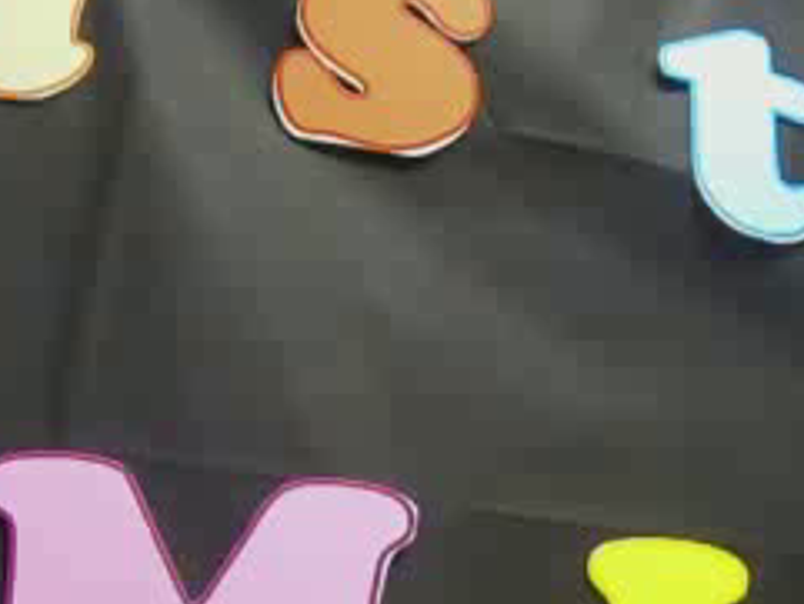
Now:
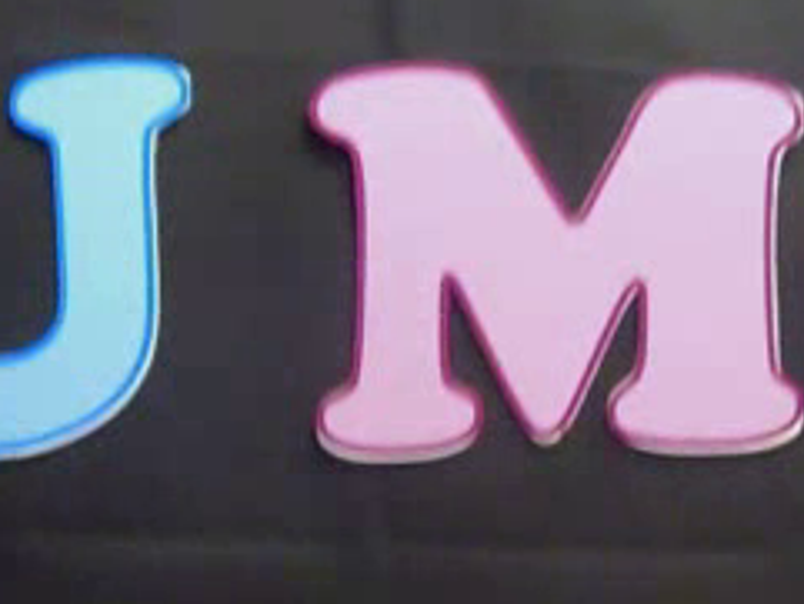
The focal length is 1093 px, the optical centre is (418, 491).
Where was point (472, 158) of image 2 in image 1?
[110, 543]
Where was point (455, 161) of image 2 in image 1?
[95, 544]
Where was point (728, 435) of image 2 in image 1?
out of view
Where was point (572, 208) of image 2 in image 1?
[192, 595]
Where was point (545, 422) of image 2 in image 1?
out of view
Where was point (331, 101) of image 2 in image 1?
out of view
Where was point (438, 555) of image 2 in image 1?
out of view
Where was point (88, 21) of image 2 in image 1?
out of view
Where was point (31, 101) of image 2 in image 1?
out of view
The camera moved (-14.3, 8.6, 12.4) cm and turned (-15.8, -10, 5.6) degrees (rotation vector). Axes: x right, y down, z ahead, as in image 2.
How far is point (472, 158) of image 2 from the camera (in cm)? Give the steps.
In image 1: (110, 543)
Lens distortion: too large to triangulate
Depth by eye ≈ 75.0 cm
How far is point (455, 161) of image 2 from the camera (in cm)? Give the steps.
In image 1: (95, 544)
Lens distortion: too large to triangulate
Depth by eye ≈ 75.0 cm
